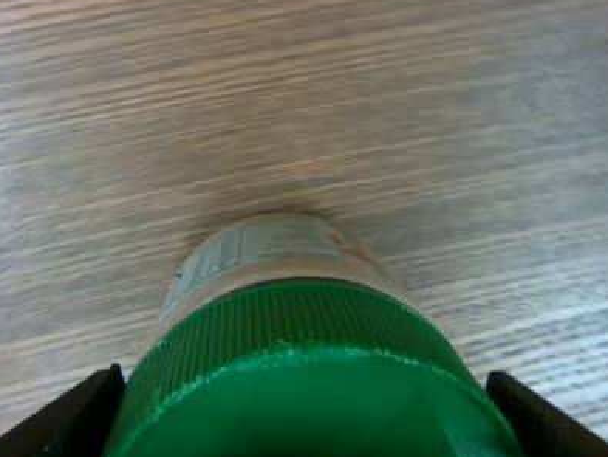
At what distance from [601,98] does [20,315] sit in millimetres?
182

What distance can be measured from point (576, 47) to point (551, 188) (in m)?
0.042

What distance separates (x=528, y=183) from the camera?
0.500 ft

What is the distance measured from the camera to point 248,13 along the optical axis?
131 millimetres

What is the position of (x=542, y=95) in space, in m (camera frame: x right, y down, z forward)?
(0.070, -0.039, 0.146)

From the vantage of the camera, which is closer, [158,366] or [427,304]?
[158,366]

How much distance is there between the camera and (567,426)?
0.233ft

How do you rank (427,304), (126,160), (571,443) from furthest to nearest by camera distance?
(427,304) > (126,160) > (571,443)

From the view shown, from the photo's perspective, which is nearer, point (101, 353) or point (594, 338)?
point (101, 353)

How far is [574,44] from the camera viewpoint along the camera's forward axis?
0.144m

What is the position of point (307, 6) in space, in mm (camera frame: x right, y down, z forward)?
(1, -60, 133)

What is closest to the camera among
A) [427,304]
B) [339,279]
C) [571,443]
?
[571,443]

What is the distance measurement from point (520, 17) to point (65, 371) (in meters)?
0.167

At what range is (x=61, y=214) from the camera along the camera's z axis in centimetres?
13.7

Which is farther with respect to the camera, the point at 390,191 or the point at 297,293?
the point at 390,191

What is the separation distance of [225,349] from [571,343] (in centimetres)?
14.1

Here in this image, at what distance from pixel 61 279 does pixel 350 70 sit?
0.100 m

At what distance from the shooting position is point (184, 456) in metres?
0.067

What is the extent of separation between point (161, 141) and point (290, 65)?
41 mm

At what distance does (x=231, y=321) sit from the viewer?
0.077 metres

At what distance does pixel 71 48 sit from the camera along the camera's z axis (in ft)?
0.420

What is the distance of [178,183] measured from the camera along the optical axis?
0.139 meters

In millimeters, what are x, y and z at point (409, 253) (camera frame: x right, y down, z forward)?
(32, 7, 153)
